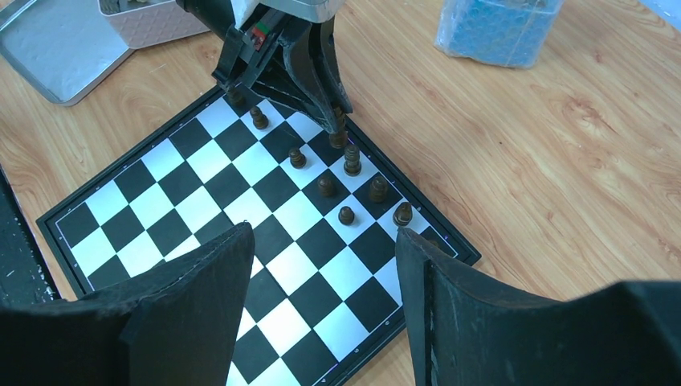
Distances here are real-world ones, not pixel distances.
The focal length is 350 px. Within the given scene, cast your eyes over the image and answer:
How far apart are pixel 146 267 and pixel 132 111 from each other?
0.636 feet

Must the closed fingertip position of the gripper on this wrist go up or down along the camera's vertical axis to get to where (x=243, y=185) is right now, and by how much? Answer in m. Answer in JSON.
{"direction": "up", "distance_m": 0.024}

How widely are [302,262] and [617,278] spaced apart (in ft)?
0.959

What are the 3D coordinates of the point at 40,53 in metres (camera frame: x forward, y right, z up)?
(0.438, -0.381, 0.176)

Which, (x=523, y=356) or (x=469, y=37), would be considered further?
(x=469, y=37)

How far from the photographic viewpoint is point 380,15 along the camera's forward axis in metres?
0.416

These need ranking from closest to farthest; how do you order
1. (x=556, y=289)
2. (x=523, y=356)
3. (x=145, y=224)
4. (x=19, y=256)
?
(x=523, y=356)
(x=556, y=289)
(x=145, y=224)
(x=19, y=256)

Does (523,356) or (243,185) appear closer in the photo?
(523,356)

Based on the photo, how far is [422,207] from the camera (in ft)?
1.076

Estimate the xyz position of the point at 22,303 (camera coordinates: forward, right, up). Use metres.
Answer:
(0.352, -0.325, -0.116)

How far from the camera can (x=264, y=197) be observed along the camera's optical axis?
13.43 inches

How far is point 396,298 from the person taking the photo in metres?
0.307

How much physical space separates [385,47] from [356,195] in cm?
18.9

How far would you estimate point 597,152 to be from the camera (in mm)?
350

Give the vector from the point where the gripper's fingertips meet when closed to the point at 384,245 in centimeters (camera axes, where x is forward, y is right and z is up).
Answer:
(17.1, 5.0, -3.3)

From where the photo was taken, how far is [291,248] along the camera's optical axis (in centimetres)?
32.5

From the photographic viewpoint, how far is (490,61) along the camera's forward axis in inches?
14.82

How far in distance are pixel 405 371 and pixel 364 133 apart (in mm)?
224

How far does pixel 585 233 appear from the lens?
32.9 centimetres

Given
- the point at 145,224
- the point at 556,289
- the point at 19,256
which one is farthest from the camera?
the point at 19,256

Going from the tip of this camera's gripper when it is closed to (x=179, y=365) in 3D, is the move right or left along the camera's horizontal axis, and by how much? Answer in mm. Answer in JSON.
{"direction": "left", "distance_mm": 31}

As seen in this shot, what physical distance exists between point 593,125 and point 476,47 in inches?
5.80

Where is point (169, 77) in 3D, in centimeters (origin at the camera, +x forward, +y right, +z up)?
(41.6, -20.4, 13.7)

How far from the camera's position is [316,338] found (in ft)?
0.991

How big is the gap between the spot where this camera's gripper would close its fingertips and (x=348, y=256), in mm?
176

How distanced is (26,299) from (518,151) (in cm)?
53.3
